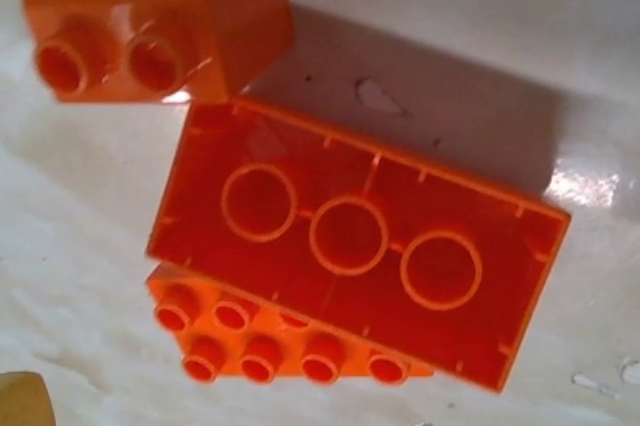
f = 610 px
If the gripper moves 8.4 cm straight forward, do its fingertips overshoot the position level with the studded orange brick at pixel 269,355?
yes
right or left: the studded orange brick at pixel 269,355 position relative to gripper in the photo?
left
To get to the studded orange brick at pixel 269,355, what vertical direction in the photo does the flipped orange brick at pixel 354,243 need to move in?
down
